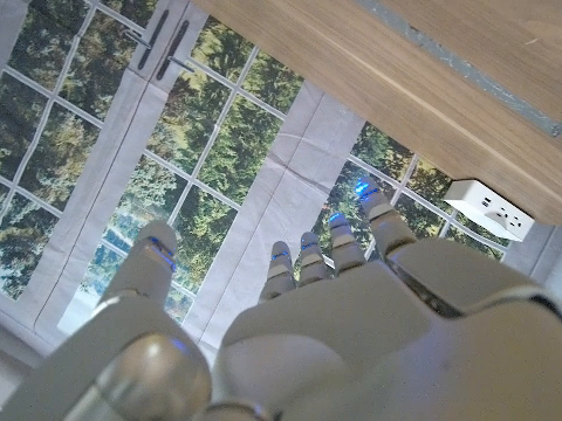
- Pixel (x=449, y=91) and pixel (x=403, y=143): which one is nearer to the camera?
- pixel (x=449, y=91)
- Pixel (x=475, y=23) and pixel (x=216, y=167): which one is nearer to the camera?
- pixel (x=475, y=23)
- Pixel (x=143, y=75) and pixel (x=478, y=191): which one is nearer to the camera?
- pixel (x=478, y=191)
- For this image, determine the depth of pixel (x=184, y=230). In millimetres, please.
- 560 mm
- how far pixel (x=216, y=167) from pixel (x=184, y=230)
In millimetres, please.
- 137 mm
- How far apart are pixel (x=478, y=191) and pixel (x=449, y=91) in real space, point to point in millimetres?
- 235 mm
